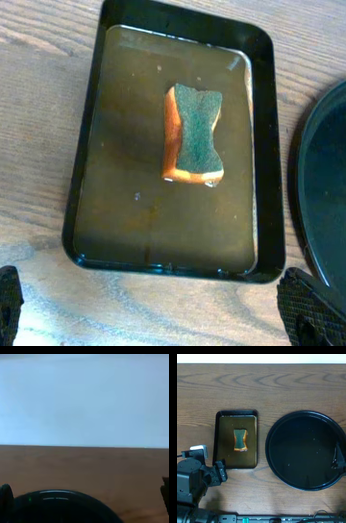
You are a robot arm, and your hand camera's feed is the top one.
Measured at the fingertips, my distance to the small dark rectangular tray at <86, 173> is 20.2 centimeters.
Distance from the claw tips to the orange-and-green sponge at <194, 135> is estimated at 20.9 centimeters.
